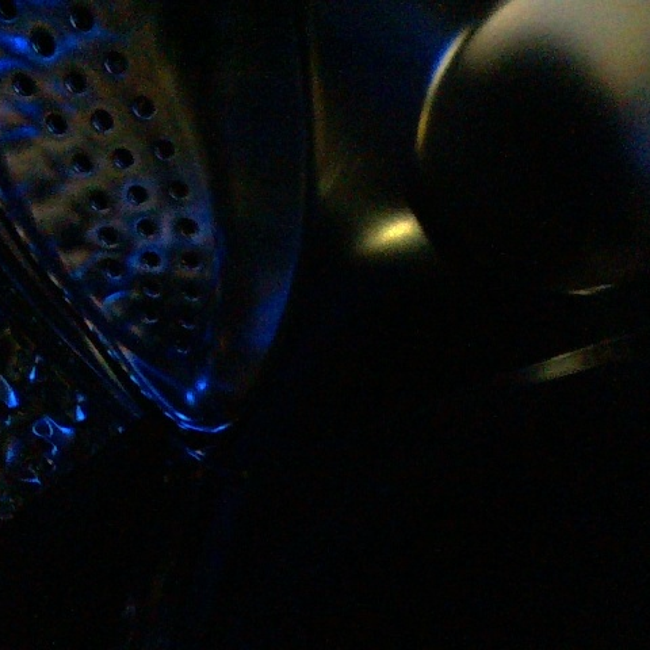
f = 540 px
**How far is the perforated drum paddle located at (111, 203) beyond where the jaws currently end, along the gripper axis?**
Around 0.158 meters.

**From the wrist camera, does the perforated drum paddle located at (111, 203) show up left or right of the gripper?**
Left.

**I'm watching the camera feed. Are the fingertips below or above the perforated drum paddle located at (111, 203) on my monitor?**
Below.

